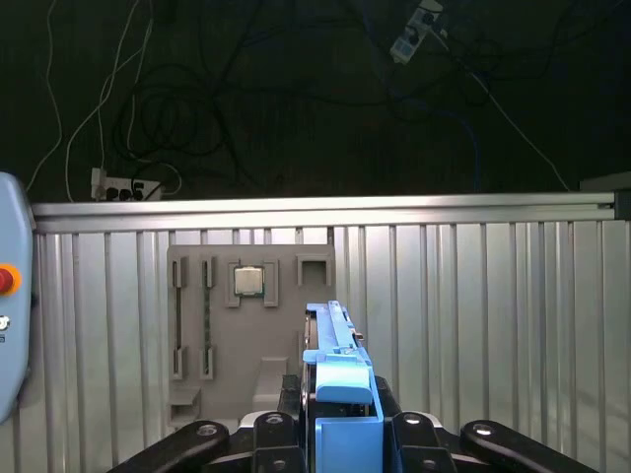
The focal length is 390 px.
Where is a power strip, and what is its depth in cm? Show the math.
Pixel: (115, 182)
Opposite edges: (91, 184), (161, 184)
Size in the image = 161 - 91 = 70 px
Real size ≈ 22.1 cm
Depth = focal length × real size / size in the image = 390 × 22.1 / 70 = 123.1 cm
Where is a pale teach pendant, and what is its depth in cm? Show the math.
Pixel: (8, 296)
Opposite edges: (16, 180), (16, 399)
Size in the image = 399 - 180 = 219 px
Real size ≈ 25.6 cm
Depth = focal length × real size / size in the image = 390 × 25.6 / 219 = 45.6 cm
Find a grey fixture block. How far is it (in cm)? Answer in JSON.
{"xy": [250, 341], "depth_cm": 48.2}
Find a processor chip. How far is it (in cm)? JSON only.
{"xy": [248, 280], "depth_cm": 47.1}
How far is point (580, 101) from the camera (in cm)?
136.7
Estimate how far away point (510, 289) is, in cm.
51.0
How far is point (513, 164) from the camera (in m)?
1.36
